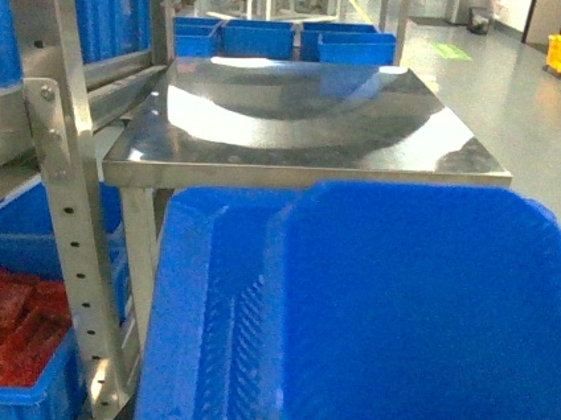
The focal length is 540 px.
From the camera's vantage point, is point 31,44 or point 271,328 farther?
point 31,44

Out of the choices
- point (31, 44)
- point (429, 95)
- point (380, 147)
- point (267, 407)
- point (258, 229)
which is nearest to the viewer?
point (267, 407)

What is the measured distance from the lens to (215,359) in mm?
69

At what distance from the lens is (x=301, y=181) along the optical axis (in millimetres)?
722

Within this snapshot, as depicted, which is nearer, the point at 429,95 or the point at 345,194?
the point at 345,194

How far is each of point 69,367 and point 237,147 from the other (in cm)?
42.4

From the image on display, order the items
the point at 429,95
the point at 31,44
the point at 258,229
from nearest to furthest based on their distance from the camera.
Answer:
the point at 258,229 → the point at 31,44 → the point at 429,95

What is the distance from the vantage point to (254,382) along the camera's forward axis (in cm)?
6.1

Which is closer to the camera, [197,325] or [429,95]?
[197,325]

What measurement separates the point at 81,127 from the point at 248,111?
0.35 meters

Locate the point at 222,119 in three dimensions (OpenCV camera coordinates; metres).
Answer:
(-0.093, -0.147, 0.879)

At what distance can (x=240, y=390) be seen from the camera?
0.214ft

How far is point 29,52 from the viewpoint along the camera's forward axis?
57.0cm

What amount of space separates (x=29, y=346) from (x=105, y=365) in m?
0.23

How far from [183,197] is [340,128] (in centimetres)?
79.2

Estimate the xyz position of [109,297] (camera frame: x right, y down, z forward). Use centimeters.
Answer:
(-24.2, 12.5, 75.3)

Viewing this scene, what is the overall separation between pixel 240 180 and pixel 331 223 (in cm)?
65.4

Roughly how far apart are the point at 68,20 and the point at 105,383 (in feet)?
1.72

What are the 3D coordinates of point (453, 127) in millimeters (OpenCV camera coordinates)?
(283, -135, 884)

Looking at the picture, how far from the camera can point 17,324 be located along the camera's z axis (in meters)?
0.99

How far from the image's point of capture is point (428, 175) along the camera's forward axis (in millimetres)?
710

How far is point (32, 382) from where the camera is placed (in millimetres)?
858

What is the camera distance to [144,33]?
1.24 m
